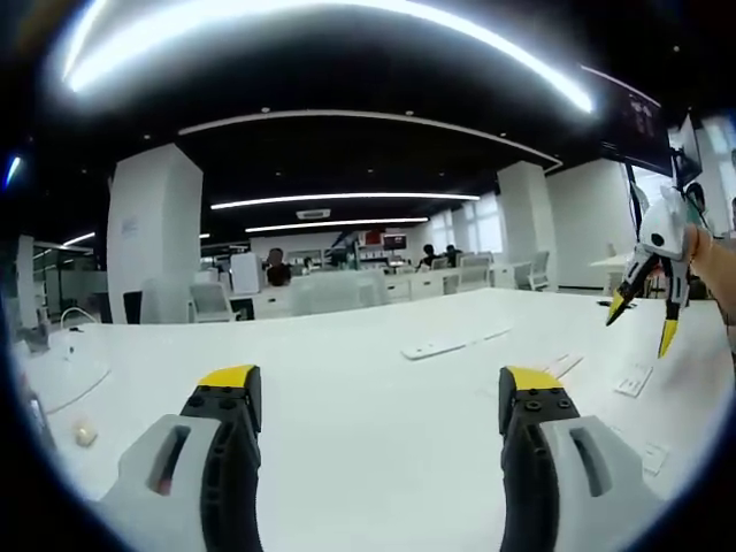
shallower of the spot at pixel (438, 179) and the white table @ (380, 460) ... the white table @ (380, 460)
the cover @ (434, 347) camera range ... 522 mm
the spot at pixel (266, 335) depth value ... 755 mm
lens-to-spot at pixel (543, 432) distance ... 53 mm
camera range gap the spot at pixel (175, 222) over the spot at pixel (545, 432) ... 2066 mm
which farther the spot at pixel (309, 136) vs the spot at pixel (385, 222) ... the spot at pixel (385, 222)
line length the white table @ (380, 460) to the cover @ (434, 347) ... 360 mm
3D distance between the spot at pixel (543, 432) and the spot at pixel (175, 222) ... 3269 mm
